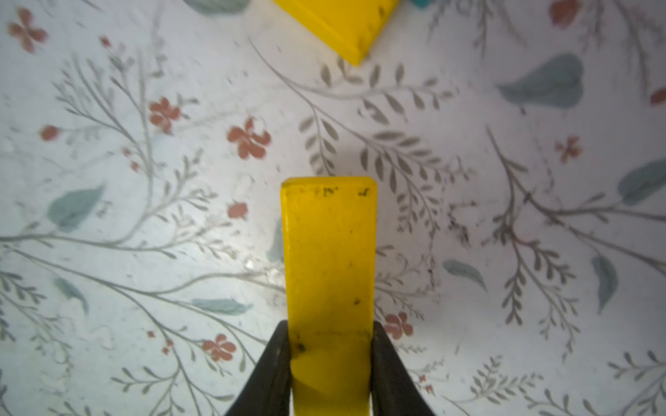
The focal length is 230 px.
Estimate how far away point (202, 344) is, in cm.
11.6
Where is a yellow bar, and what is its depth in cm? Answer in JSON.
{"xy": [334, 383], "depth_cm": 8.5}
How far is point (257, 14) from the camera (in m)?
0.09
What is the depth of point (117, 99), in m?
0.10
